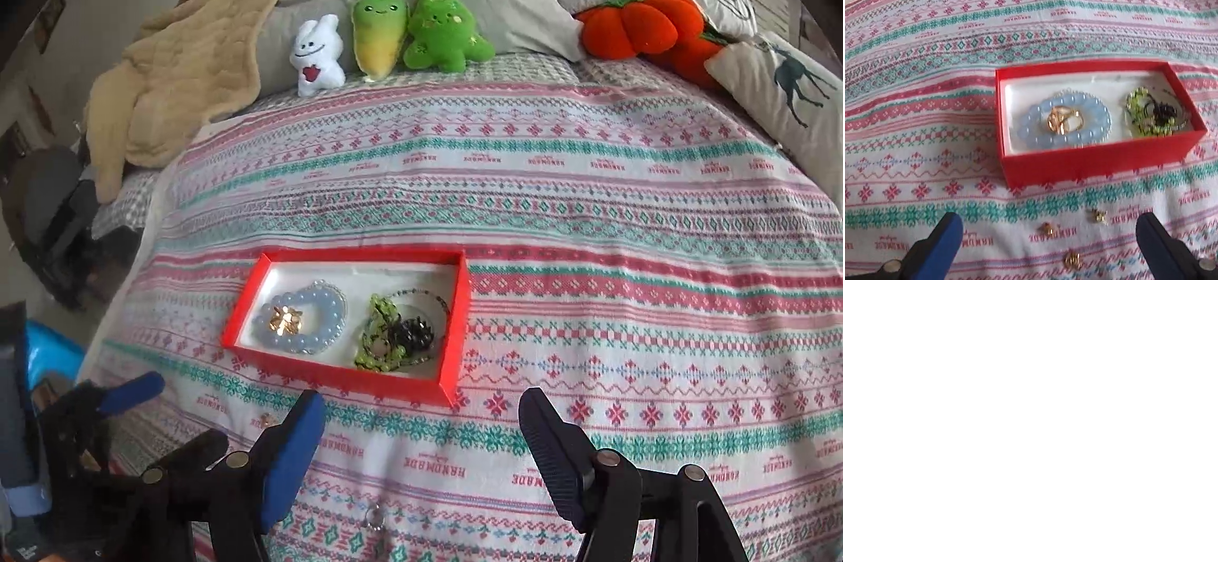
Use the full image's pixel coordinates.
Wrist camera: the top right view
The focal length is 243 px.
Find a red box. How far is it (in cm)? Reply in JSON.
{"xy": [1097, 161], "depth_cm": 19.6}
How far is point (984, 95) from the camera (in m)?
0.253
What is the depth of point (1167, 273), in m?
0.076
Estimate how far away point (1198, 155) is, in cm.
23.4
